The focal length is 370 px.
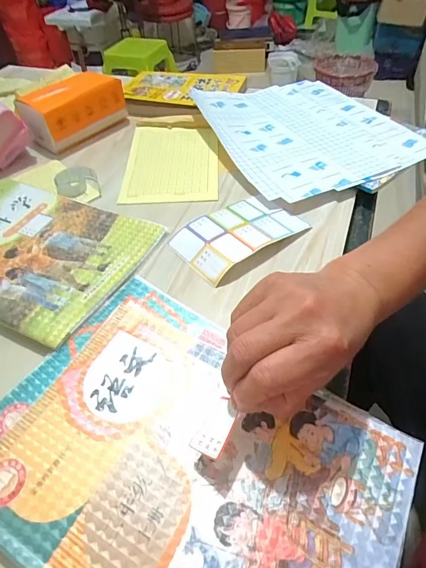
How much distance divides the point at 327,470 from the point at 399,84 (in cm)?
234.4

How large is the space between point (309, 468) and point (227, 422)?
63mm

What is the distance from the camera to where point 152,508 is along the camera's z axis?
237 mm

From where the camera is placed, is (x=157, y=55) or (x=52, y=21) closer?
(x=157, y=55)

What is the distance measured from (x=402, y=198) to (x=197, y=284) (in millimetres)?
691

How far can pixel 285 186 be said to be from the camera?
0.46 meters

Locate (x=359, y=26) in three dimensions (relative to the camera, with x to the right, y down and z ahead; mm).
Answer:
(840, -1477, 2143)

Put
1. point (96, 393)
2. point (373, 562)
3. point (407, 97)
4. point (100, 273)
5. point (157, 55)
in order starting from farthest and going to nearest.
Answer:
point (407, 97) → point (157, 55) → point (100, 273) → point (96, 393) → point (373, 562)

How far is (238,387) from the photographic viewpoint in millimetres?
224

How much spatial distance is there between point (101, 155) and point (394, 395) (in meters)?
0.53

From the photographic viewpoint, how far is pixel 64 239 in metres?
0.43

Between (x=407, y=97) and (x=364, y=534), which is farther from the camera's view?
(x=407, y=97)

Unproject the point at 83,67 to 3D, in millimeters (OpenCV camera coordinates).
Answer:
(-830, -1386, 2391)

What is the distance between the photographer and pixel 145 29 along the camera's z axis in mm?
2411

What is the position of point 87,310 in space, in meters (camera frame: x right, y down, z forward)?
(-0.119, 0.025, 0.353)

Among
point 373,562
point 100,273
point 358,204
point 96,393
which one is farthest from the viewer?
point 358,204

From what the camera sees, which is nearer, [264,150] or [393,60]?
[264,150]

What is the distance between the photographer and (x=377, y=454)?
0.816ft

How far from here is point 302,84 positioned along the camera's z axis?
65.9 centimetres

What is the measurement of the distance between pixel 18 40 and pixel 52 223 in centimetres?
249.6

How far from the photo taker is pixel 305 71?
6.855ft

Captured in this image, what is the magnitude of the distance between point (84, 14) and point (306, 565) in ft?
8.61

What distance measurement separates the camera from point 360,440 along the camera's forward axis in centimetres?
25.5
